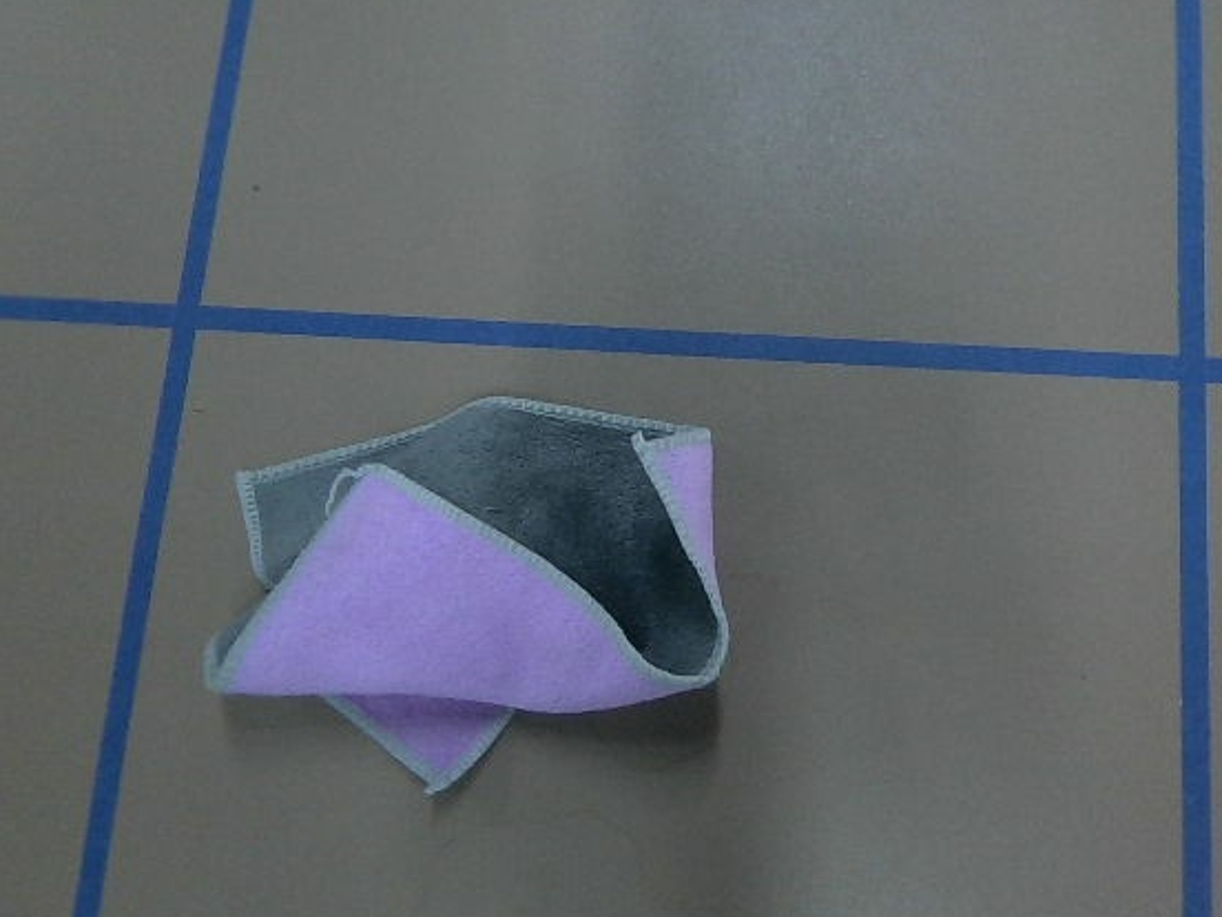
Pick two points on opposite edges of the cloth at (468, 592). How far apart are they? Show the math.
True size ≈ 18.5 cm
Edges: (206, 672), (710, 519)
Size in pixels = √((710 - 206)² + (672 - 519)²) = 527 px
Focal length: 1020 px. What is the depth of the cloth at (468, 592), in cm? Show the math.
Distance = focal length · true size / size in pixels = 1020 · 18.5 / 527 = 35.8 cm
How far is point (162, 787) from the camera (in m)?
0.39
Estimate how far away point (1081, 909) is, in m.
0.36
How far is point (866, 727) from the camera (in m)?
0.38
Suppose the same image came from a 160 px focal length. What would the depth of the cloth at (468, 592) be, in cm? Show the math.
Distance = focal length · true size / size in pixels = 160 · 18.5 / 527 = 5.6 cm
